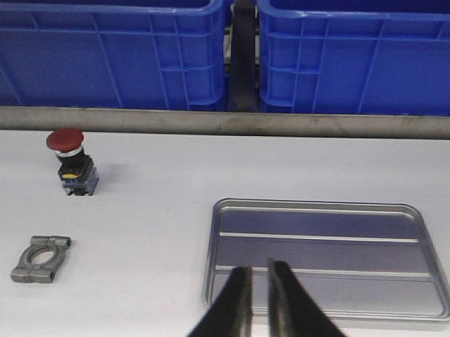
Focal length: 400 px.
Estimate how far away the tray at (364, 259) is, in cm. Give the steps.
Real size ≈ 23.5 cm
Edges: (209, 256), (439, 264)
Apparent size = sqrt((439 - 209)^2 + (264 - 256)^2) = 230 px
Depth = focal length * real size / apparent size = 400 * 23.5 / 230 = 40.9 cm
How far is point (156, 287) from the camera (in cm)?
39.0
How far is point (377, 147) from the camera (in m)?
0.557
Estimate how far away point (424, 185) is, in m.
0.503
